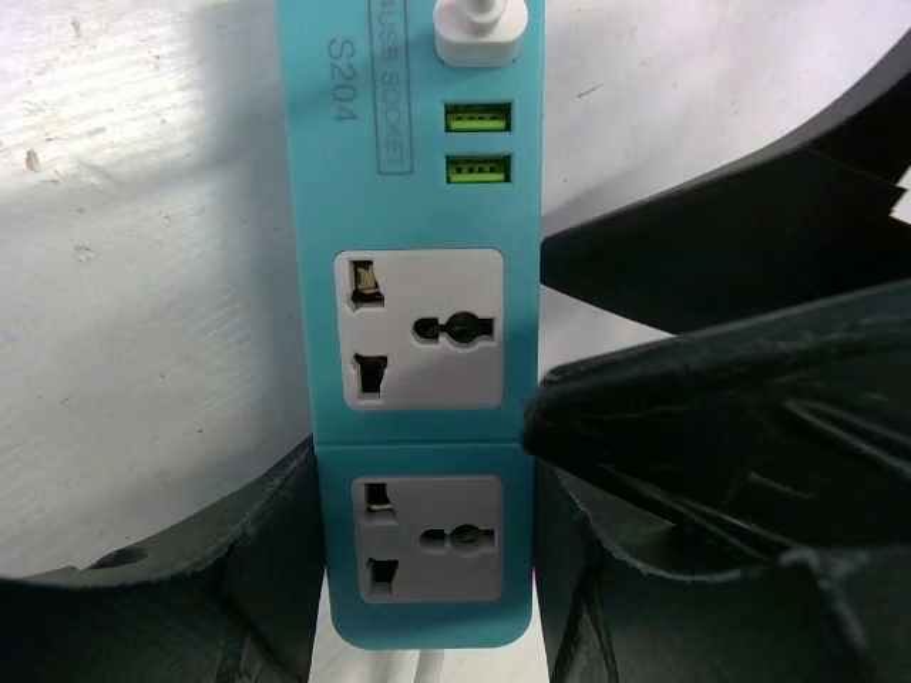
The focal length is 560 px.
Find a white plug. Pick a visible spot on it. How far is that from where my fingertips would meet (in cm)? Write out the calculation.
Where the fingertips would meet: pixel (434, 437), depth ≈ 14.8 cm
White plug: pixel (478, 32), depth ≈ 9.4 cm
Forward = object depth - fingertip depth = 9.4 - 14.8 = -5.4 cm
Right of the fingertips ≈ 1.1 cm
Down from the fingertips ≈ -7.8 cm
Straight-line distance = sqrt(forward^2 + right^2 + down^2) = sqrt((-5.4)^2 + 1.1^2 + (-7.8)^2) = 9.6 cm
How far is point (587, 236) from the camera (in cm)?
15.1
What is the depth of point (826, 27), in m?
0.287
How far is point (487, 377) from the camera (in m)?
0.117
